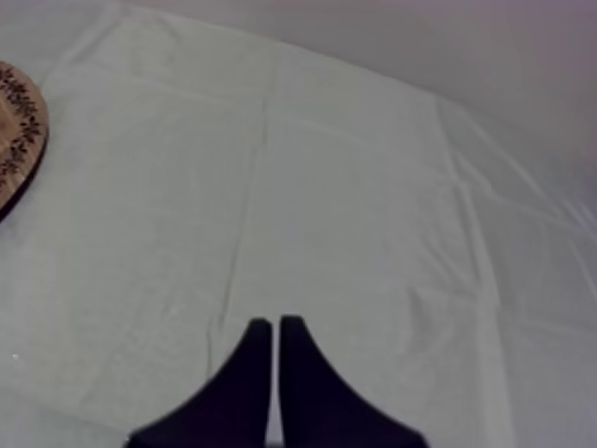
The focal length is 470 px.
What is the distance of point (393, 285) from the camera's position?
0.353m

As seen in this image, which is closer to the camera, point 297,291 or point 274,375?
point 274,375

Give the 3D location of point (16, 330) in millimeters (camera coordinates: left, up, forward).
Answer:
(175, -66, 244)

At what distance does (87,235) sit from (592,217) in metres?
0.598

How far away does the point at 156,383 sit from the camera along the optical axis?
250 mm

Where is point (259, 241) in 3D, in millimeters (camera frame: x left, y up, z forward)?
(30, -13, 349)

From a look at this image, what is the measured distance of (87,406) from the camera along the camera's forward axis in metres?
0.227

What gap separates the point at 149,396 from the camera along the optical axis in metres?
0.243

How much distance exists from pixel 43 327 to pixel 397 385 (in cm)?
23.3

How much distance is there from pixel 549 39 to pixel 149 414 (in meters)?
0.646

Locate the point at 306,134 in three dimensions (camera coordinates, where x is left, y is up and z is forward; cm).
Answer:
(-0.8, 9.1, 46.4)

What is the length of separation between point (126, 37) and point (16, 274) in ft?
1.176

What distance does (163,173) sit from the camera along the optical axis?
1.218 ft

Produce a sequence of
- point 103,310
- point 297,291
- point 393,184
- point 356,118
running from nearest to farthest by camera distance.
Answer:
point 103,310 → point 297,291 → point 393,184 → point 356,118

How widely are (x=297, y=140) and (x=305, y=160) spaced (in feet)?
0.097

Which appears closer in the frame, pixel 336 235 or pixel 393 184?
pixel 336 235

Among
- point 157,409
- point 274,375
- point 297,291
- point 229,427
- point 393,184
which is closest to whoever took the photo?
point 229,427

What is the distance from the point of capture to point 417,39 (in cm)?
57.6

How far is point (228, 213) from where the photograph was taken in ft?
1.183

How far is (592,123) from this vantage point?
2.012 feet

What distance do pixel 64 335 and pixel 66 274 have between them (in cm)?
4.7

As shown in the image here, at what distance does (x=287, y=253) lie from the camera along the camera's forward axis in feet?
1.139

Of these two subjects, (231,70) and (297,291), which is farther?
(231,70)
